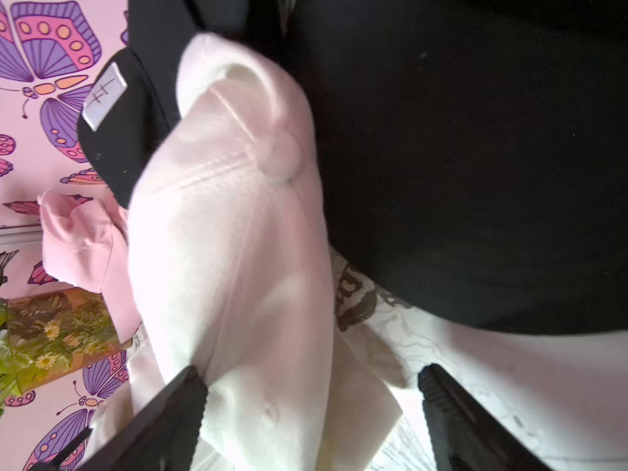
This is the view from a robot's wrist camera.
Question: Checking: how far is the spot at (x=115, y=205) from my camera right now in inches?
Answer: Looks like 13.6 inches.

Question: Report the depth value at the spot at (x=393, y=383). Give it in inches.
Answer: That's 5.0 inches.

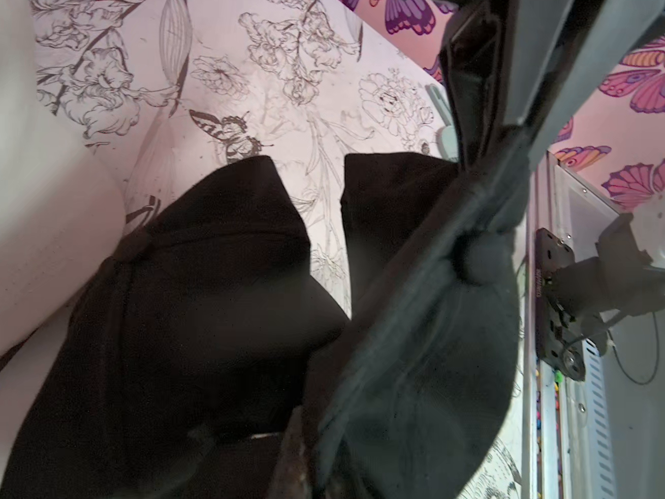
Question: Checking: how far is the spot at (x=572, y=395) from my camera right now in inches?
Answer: Looks like 17.1 inches.

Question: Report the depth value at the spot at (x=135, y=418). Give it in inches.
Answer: That's 5.9 inches.

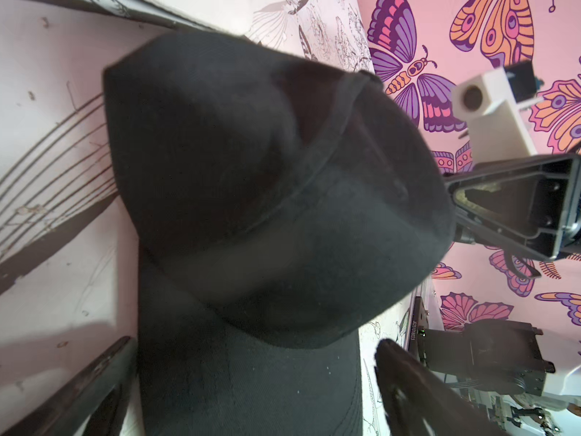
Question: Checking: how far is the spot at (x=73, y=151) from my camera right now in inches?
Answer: Looks like 3.4 inches.

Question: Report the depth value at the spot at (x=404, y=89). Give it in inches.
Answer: That's 24.1 inches.

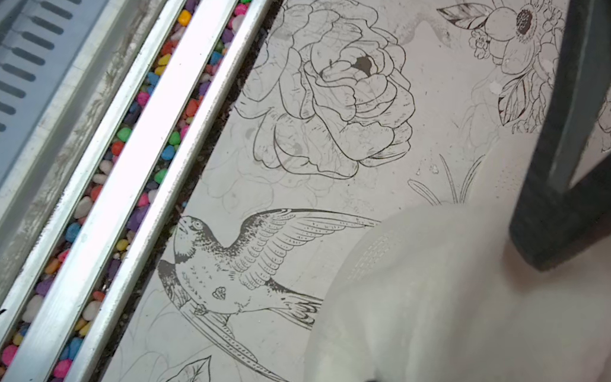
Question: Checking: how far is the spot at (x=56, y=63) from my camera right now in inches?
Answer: Looks like 11.8 inches.

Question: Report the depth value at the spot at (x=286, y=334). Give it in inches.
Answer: That's 11.6 inches.

